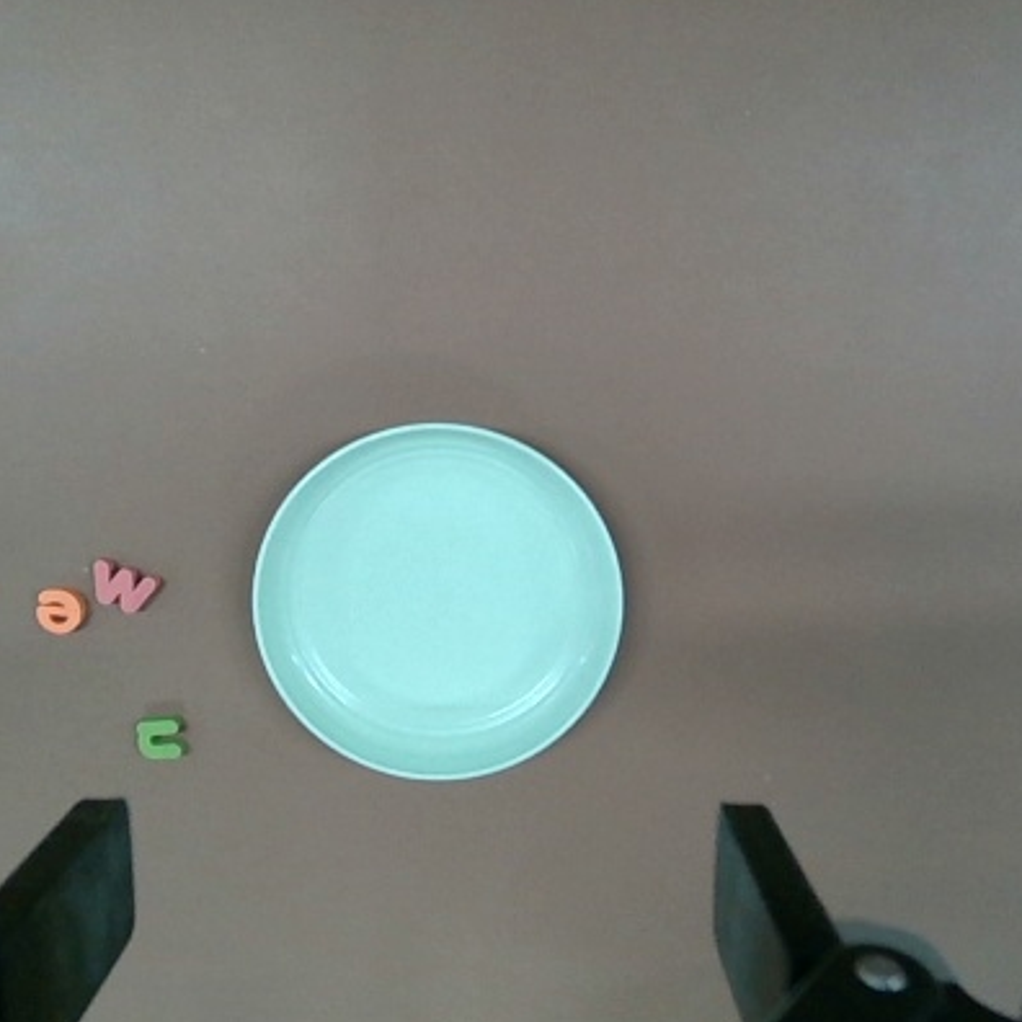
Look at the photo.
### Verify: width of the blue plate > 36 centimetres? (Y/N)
N.

